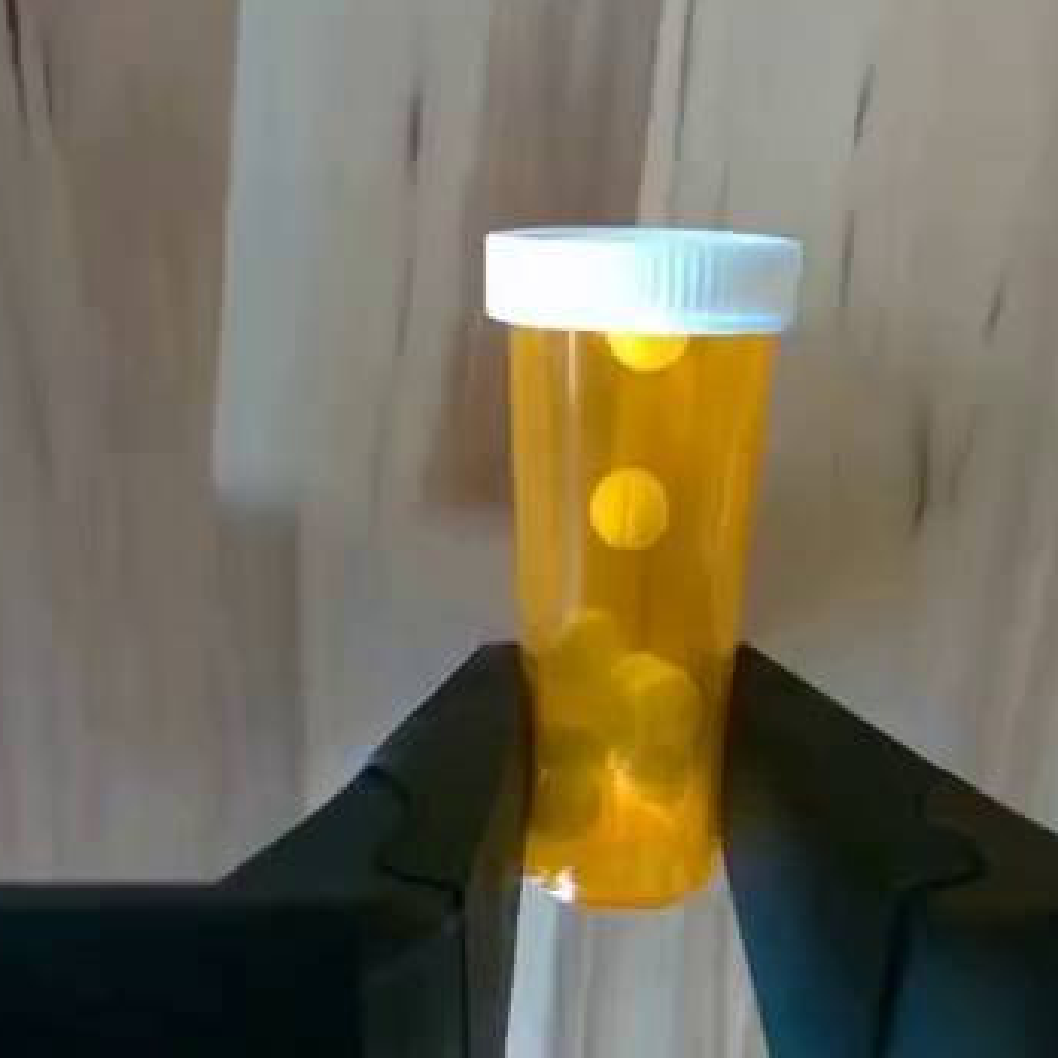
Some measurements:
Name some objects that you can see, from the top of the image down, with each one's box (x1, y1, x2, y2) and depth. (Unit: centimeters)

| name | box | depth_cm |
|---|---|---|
| yellow pill | [608, 334, 687, 374] | 8.4 |
| yellow pill | [590, 468, 669, 550] | 8.7 |
| yellow pill | [541, 608, 623, 684] | 9.0 |
| yellow pill | [611, 651, 702, 748] | 9.1 |
| yellow pill | [623, 745, 693, 806] | 9.3 |
| yellow pill | [529, 757, 605, 839] | 9.3 |

